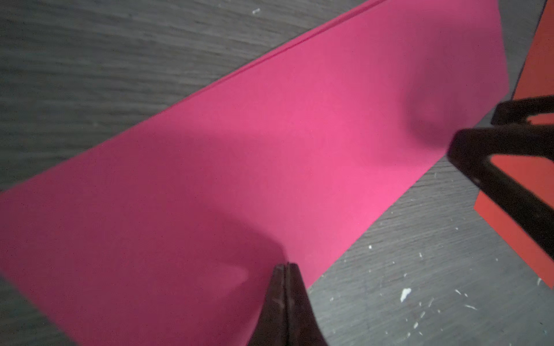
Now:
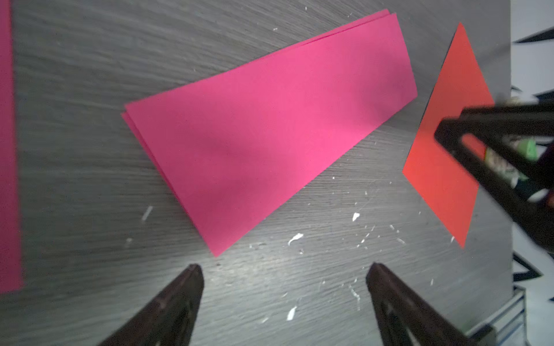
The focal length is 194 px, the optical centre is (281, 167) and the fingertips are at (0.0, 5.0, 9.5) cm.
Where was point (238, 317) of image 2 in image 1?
out of view
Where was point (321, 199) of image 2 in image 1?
[351, 285]
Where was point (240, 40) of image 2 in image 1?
[187, 45]
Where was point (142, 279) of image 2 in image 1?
out of view
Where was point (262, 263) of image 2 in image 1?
out of view
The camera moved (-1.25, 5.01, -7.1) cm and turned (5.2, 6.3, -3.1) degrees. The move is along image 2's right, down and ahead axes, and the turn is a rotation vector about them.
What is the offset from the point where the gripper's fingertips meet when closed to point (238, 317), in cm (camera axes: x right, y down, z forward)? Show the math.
In image 1: out of view, so can't triangulate
Estimated depth ≈ 14.5 cm
Right of the camera ≈ -3.2 cm
Down from the camera ≈ 10.6 cm
Offset = (right, down, depth) − fingertips = (-3.2, 10.6, 14.5) − (0.0, 5.0, 9.5) = (-3.2, 5.6, 5.0) cm
Between the fingers? no
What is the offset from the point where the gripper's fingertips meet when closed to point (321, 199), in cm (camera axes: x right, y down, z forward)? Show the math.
In image 1: (351, 285)
Lens distortion: small
Corrected for the turn = (351, 285) rotated by (-5.2, -6.3, 3.1) degrees = (324, 309)
Disparity in y = 309 − 199 = 110 px
Pixels from centre = 309 − 167 = 142 px
Depth = (focal length × move down − pixels from centre × move ahead) / disparity = (194 × 5.01 − 142 × (-7.1)) / 110 = (971.94 − (-1008.2)) / 110 = 1980.14 / 110 = 18.0 cm
Right of the camera ≈ 3.7 cm
Down from the camera ≈ 2.8 cm
Offset = (right, down, depth) − fingertips = (3.7, 2.8, 18.0) − (0.0, 5.0, 9.5) = (3.7, -2.2, 8.5) cm
Between the fingers? no
